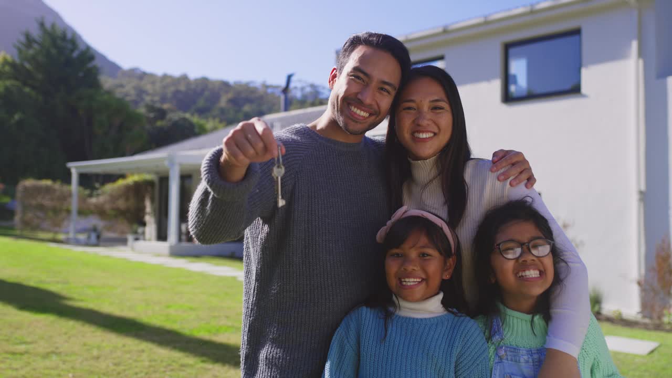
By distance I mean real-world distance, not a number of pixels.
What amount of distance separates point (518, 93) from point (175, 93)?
57.7 metres

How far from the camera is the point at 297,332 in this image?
1.90 metres

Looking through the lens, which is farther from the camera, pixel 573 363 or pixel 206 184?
pixel 573 363

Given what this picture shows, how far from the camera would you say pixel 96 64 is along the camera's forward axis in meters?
45.6

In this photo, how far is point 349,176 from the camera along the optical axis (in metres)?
2.07

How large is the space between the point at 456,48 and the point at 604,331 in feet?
19.2

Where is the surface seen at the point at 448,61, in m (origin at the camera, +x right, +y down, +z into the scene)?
(2.16, -2.45, 10.45)

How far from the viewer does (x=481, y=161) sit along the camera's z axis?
2232 millimetres

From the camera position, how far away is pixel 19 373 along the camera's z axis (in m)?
4.24

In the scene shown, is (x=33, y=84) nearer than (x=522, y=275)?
No

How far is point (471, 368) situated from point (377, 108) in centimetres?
100

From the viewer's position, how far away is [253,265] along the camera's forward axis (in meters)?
1.96

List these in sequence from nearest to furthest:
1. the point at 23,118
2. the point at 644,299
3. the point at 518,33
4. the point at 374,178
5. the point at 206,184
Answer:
1. the point at 206,184
2. the point at 374,178
3. the point at 644,299
4. the point at 518,33
5. the point at 23,118

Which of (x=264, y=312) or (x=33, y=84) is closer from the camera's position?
(x=264, y=312)

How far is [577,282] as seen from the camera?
195 cm

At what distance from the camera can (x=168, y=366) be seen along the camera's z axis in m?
4.64

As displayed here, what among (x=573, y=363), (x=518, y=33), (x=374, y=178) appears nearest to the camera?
(x=573, y=363)

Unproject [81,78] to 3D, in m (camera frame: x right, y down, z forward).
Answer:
(-20.01, -8.68, 42.81)

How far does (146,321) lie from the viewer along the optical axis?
627 cm

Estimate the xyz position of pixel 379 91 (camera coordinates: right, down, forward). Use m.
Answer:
(0.17, -0.37, 2.10)

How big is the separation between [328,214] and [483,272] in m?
0.68

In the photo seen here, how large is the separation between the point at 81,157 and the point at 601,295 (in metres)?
38.9

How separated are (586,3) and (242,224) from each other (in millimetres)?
8663
